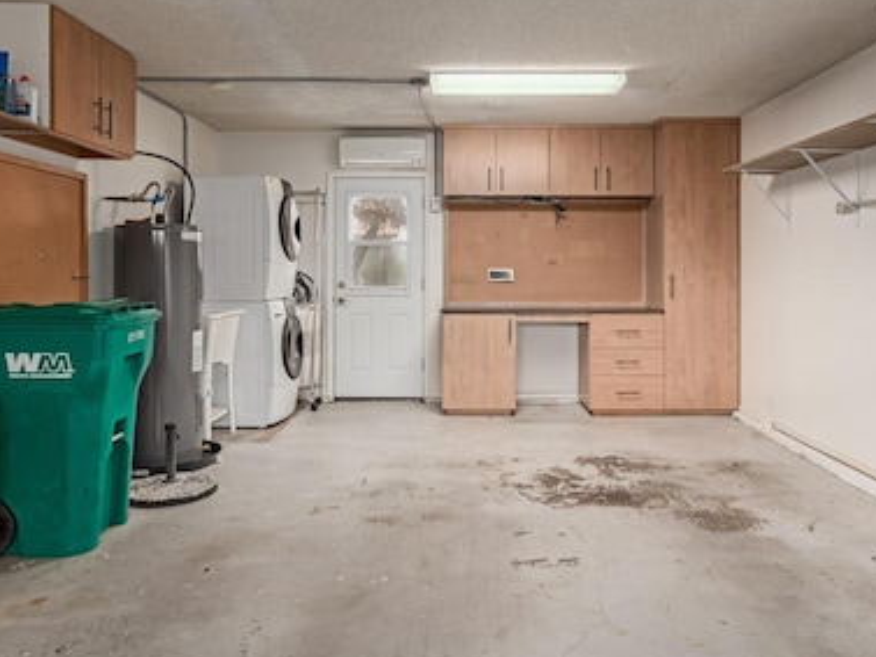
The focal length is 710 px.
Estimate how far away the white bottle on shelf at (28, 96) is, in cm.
326.4
